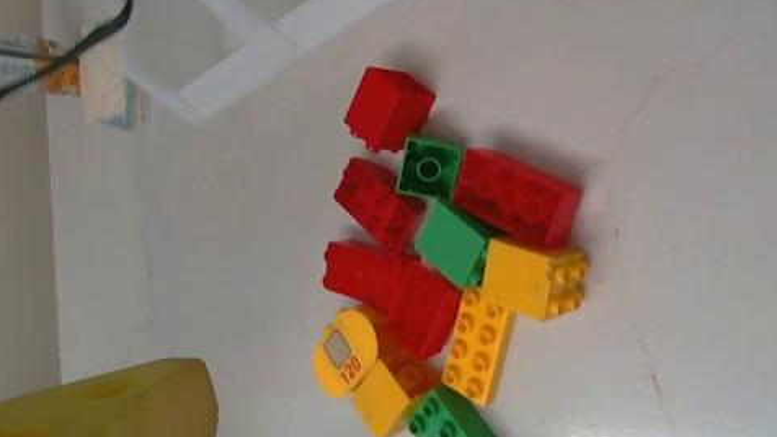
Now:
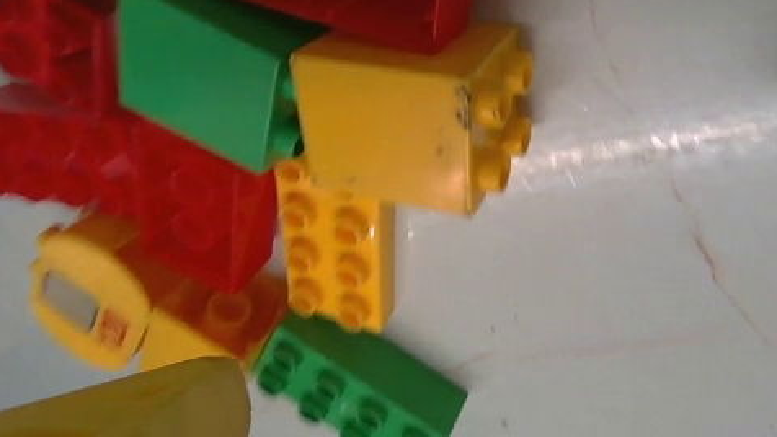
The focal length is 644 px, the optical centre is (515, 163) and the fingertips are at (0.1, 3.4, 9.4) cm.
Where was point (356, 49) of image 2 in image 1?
[516, 242]
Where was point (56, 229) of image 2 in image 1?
[349, 308]
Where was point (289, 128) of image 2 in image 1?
[479, 272]
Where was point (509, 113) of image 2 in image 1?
[571, 284]
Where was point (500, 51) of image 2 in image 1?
[574, 257]
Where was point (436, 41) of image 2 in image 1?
[547, 245]
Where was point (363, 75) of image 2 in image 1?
[515, 251]
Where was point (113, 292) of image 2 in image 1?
[361, 347]
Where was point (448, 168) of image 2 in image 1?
[538, 297]
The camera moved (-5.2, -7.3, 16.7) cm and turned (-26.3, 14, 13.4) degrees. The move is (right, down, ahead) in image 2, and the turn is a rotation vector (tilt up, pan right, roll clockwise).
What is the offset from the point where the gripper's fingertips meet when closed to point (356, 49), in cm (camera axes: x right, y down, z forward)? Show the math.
Same point in image 1: (516, 242)
Lens distortion: small
Without the rotation = (516, 242) rotated by (26.3, -14, -13.4) degrees = (333, -46)
Disparity in y = -46 - 49 = -95 px
Pixels from centre = -46 - 163 = -209 px
Depth = (focal length × move down - pixels from centre × move ahead) / disparity = (644 × (-7.3) - (-209) × 16.7) / (-95) = (-4701.2 - (-3490.3)) / (-95) = -1210.9 / (-95) = 12.7 cm
Right of the camera = (x - centre x) × depth / focal length = (356 - 515) × 12.7 / 644 = -3.1 cm
Down from the camera = (y - centre y) × depth / focal length = (49 - 163) × 12.7 / 644 = -2.2 cm
Offset = (right, down, depth) - fingertips = (-3.1, -2.2, 12.7) - (0.1, 3.4, 9.4) = (-3.2, -5.6, 3.3) cm
Between the fingers? no
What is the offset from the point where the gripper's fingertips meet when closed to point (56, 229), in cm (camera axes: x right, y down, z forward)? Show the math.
Same point in image 1: (349, 308)
Lens distortion: small
Without the rotation = (349, 308) rotated by (26.3, -14, -13.4) degrees = (175, 66)
Disparity in y = 66 - 229 = -163 px
Pixels from centre = 66 - 163 = -97 px
Depth = (focal length × move down - pixels from centre × move ahead) / disparity = (644 × (-7.3) - (-97) × 16.7) / (-163) = (-4701.2 - (-1619.9)) / (-163) = -3081.3 / (-163) = 18.9 cm
Right of the camera ≈ -13.7 cm
Down from the camera ≈ 2.0 cm
Offset = (right, down, depth) - fingertips = (-13.7, 2.0, 18.9) - (0.1, 3.4, 9.4) = (-13.8, -1.4, 9.5) cm
Between the fingers? no
